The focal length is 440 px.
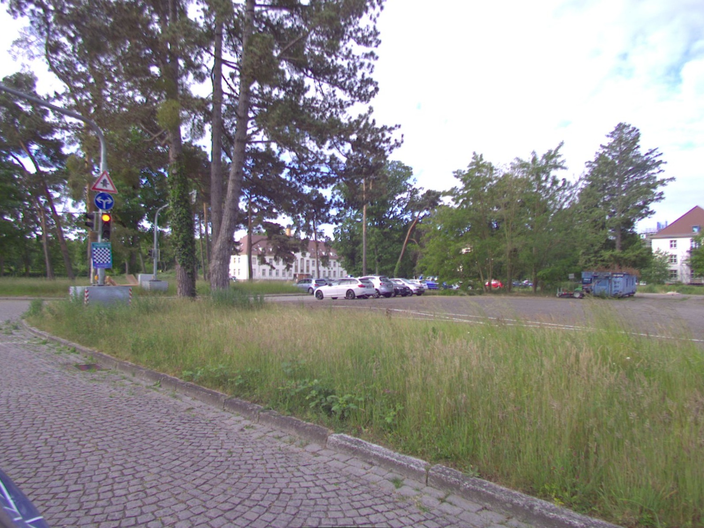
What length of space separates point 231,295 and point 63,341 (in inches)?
206

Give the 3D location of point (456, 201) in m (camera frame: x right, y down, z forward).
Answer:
(7.61, -4.43, 32.16)

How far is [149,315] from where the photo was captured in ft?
42.9

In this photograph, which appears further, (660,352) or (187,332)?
(187,332)

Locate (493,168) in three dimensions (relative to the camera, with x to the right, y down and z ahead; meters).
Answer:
(10.48, -6.86, 32.54)

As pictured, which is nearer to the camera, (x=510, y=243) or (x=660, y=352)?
(x=660, y=352)

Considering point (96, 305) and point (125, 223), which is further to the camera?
point (125, 223)

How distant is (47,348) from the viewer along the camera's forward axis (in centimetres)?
968

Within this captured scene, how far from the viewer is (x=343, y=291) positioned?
29124 millimetres

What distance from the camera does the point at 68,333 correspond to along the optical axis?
10.2m

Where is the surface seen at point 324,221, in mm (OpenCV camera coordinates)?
(-1363, -2060, 22057)

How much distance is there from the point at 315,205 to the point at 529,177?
54.3 ft

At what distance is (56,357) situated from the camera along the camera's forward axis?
8642 mm

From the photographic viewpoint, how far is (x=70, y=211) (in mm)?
32882

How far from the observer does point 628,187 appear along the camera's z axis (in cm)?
7906

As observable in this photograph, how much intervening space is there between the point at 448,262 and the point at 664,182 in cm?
6312

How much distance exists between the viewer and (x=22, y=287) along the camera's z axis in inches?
1249

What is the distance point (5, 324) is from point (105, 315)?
553 centimetres

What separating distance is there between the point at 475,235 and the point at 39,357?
1282 inches

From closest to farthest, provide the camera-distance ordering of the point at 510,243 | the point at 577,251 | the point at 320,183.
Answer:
the point at 320,183, the point at 510,243, the point at 577,251

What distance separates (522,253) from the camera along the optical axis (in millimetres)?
32992

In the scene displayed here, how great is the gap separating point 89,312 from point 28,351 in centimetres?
199

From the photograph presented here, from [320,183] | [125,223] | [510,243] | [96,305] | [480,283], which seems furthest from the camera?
[125,223]
